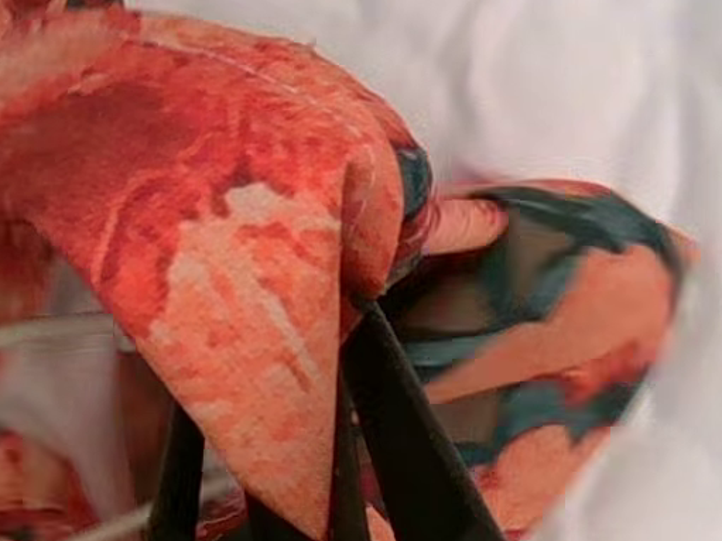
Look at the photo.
pixel column 670, row 197 camera distance:
40 cm
camera-to-pixel column 353, row 3 distance:
39 cm
pixel column 640, row 466 z-depth:
39 cm
